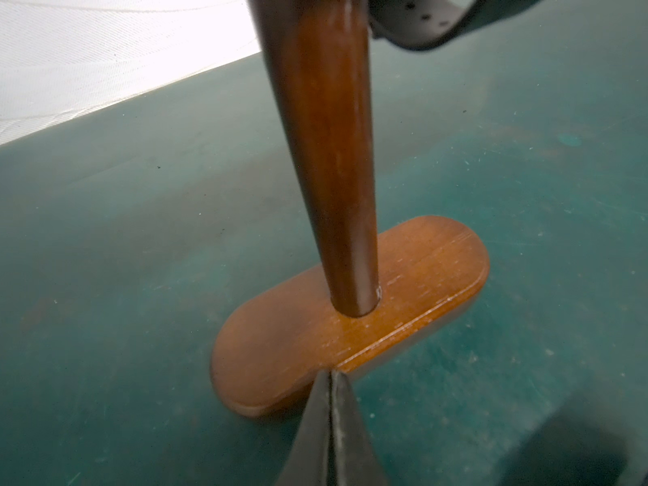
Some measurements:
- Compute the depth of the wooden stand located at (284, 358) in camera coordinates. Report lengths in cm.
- From the look of it, the wooden stand located at (284, 358) is 10.3 cm from the camera.
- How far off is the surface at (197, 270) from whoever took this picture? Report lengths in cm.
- The camera's distance to the surface at (197, 270) comes out to 15.5 cm.
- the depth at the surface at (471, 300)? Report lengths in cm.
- In camera coordinates, the surface at (471, 300) has a depth of 11.8 cm.
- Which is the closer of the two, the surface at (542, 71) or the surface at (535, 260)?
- When the surface at (542, 71) and the surface at (535, 260) are compared by distance to the camera, the closer is the surface at (535, 260).
